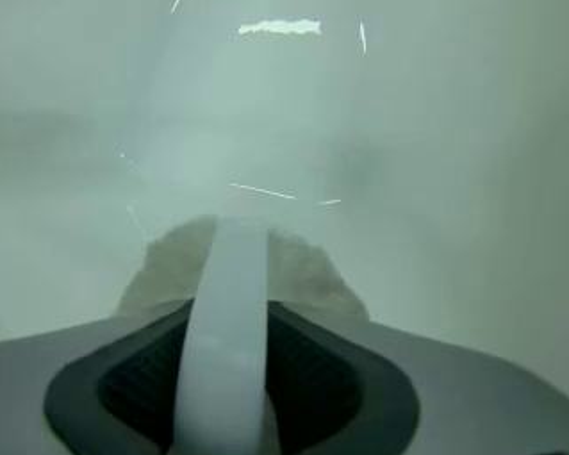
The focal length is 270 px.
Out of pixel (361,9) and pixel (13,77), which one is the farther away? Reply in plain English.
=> Pixel (361,9) is the farther one.
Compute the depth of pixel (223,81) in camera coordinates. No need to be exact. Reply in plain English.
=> Looks like 0.43 metres.
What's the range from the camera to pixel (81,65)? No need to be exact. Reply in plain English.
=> It's 0.35 metres away.
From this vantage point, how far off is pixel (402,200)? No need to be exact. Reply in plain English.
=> It's about 0.37 metres away.
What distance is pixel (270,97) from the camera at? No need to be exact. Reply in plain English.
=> Pixel (270,97) sits about 0.41 metres away.
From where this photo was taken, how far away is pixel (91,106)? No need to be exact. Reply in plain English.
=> Depth: 0.39 metres.
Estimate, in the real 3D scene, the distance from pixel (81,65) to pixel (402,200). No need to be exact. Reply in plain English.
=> Just about 0.59 metres.
